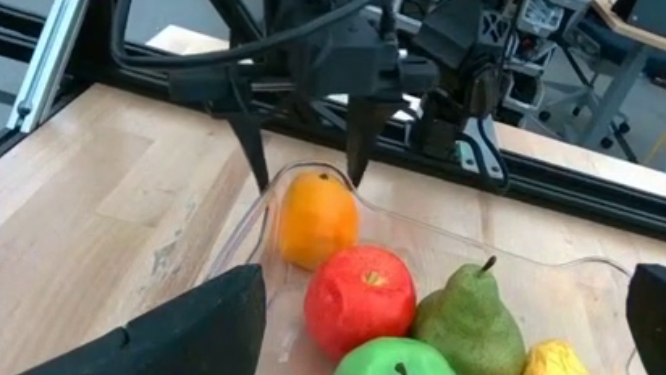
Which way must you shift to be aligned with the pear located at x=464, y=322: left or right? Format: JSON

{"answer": "right"}

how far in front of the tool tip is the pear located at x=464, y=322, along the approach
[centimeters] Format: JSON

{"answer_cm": 17.5}

